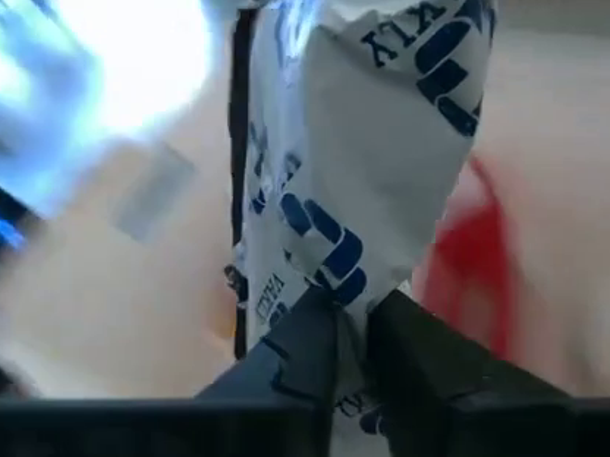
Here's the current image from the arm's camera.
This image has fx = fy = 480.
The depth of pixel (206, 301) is 40 centimeters.
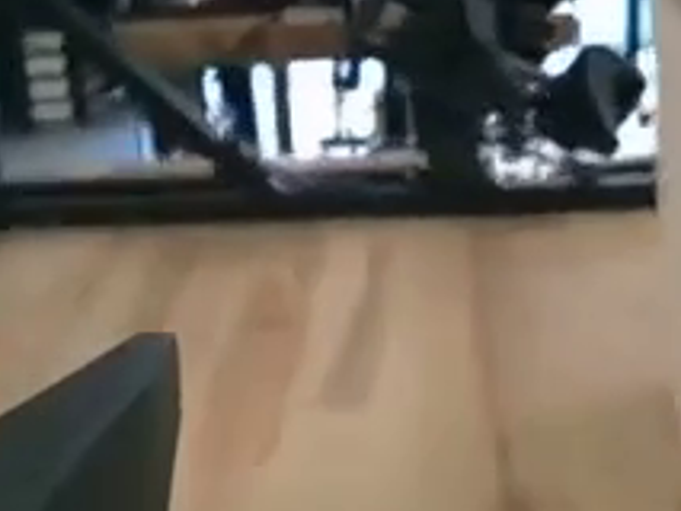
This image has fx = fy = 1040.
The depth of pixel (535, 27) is 59 centimeters.
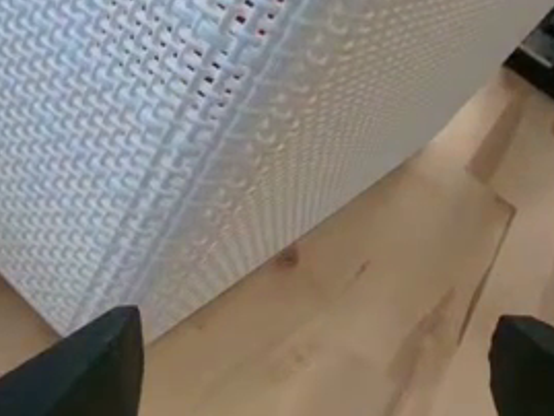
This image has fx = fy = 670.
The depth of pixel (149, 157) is 17 centimeters.
